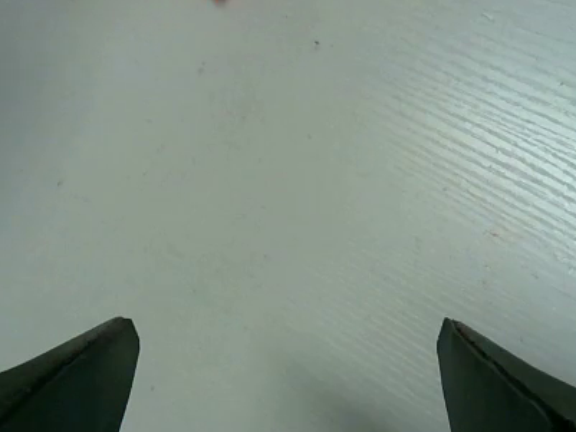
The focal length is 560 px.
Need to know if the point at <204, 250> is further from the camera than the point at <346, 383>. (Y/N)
Y
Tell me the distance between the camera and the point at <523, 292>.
22.9 centimeters.
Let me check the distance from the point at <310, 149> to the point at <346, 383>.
11.5 centimeters or so.
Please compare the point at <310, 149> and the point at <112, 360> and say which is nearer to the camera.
The point at <112, 360> is in front.
